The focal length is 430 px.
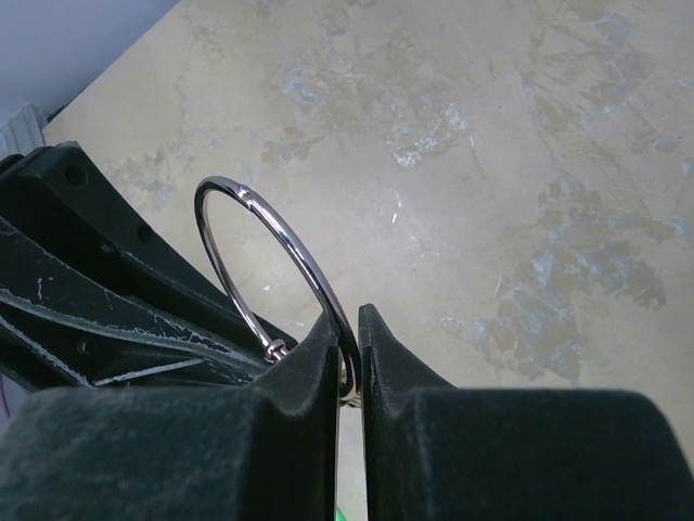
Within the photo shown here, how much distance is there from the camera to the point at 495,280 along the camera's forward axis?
0.368 m

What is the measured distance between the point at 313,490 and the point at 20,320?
0.141m

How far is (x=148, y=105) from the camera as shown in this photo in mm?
551

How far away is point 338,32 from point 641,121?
310mm

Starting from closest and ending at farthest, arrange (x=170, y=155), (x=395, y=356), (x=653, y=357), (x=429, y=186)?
1. (x=395, y=356)
2. (x=653, y=357)
3. (x=429, y=186)
4. (x=170, y=155)

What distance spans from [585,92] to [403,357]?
0.369 meters

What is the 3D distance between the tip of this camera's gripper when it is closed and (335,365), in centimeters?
6.0

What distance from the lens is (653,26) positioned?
1.153 feet

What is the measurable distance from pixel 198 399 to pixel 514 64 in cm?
43.5

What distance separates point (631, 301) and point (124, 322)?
34.8 cm

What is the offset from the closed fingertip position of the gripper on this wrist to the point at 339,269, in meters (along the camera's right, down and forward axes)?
(-0.013, -0.012, 0.272)

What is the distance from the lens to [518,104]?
382 millimetres

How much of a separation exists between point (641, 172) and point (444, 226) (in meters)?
0.163

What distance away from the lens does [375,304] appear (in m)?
0.403

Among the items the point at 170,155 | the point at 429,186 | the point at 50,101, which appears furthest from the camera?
the point at 50,101

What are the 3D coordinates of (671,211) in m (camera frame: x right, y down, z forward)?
(0.248, -0.043, 0.328)

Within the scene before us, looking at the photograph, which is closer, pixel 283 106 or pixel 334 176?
pixel 334 176

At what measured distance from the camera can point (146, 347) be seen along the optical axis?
0.171 m

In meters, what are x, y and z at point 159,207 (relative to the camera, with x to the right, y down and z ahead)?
(-0.237, -0.071, 0.518)

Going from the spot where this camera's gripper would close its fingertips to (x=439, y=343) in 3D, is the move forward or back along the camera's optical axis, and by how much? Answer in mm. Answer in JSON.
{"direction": "forward", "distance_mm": 228}

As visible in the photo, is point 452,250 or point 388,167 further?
point 388,167

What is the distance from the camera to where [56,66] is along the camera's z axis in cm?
59.5

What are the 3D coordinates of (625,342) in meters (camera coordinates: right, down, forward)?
(0.210, 0.059, 0.327)

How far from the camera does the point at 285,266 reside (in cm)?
44.3

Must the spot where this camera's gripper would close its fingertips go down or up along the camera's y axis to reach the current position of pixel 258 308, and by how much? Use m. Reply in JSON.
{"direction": "down", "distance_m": 0.029}

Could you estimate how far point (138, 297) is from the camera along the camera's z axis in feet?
0.575

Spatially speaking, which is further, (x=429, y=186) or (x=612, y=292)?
(x=429, y=186)
